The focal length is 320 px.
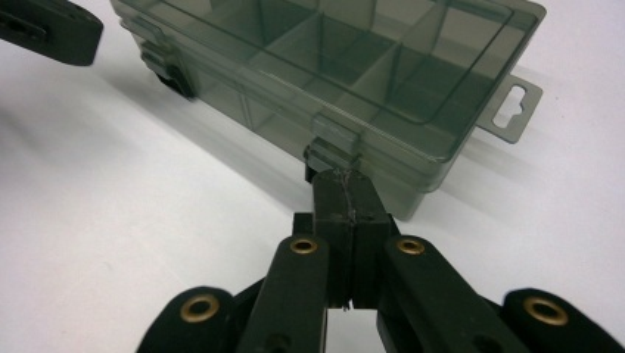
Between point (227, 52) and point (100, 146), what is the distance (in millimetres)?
96

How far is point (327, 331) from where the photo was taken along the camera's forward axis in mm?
123

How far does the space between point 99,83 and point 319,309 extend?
22.7 centimetres

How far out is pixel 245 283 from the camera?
5.27 inches

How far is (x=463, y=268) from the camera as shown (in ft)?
0.44

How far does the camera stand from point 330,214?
7.2 centimetres

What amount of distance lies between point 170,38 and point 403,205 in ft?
0.46

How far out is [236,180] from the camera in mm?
163

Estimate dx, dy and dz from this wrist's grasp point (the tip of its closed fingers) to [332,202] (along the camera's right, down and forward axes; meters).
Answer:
(-0.004, 0.000, -0.036)

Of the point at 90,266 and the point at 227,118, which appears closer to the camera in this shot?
the point at 90,266

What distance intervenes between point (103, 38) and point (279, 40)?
0.537ft

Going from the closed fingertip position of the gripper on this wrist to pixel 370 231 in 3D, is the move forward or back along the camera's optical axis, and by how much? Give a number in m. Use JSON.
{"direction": "back", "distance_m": 0.044}

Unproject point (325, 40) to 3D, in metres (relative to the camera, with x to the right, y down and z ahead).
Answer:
(0.008, -0.079, 0.186)

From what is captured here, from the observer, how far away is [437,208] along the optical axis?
0.15 meters

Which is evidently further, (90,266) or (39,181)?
(39,181)

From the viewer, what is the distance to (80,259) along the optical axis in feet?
0.46

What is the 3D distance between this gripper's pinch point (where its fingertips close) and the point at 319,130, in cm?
2.9

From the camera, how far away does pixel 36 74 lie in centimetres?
21.5

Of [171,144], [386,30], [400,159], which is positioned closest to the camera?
[400,159]

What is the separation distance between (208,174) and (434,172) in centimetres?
11.0

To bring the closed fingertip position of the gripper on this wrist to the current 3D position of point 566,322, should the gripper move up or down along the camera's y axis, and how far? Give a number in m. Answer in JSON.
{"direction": "down", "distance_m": 0.016}

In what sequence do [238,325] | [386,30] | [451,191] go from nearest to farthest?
1. [238,325]
2. [451,191]
3. [386,30]

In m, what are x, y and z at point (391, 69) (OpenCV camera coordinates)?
(0.039, -0.053, 0.159)

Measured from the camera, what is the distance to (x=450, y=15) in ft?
0.64

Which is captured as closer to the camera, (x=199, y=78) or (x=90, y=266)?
(x=90, y=266)

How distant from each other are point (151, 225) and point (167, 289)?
0.107 feet

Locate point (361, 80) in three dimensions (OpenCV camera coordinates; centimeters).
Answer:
(2.2, -4.3, 14.2)
